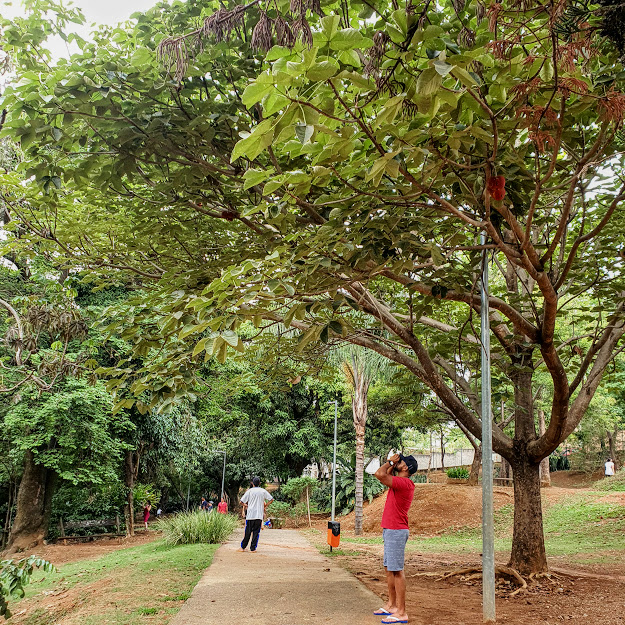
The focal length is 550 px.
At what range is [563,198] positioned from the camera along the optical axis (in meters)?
6.87

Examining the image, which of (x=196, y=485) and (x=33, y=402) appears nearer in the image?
(x=33, y=402)

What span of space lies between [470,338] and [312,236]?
5031 millimetres

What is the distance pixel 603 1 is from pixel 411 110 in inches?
45.2

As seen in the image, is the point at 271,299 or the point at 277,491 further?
the point at 277,491

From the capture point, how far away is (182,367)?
6070 millimetres

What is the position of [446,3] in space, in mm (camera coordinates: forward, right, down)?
(4613, 1129, -2604)

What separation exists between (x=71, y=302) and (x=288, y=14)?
7.75 meters

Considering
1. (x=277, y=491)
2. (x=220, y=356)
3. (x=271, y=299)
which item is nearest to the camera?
(x=220, y=356)

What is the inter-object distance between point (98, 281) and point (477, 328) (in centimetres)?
593

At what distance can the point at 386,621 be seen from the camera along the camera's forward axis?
4.93 m

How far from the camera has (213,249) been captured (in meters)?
6.72

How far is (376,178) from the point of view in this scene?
290 cm

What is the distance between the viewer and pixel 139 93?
4613 mm

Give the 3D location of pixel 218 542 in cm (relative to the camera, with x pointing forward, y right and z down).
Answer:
(1355, -233, 569)

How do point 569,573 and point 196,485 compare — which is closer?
point 569,573

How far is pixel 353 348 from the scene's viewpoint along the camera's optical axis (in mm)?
17906

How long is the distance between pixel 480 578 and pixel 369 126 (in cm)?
691

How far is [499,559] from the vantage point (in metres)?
10.9

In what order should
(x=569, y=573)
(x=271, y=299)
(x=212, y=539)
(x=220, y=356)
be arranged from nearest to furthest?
1. (x=220, y=356)
2. (x=271, y=299)
3. (x=569, y=573)
4. (x=212, y=539)

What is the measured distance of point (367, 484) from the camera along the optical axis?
27781 millimetres

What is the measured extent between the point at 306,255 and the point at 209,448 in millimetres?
24188

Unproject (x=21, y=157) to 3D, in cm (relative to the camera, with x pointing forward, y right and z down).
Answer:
(1226, -652, -347)
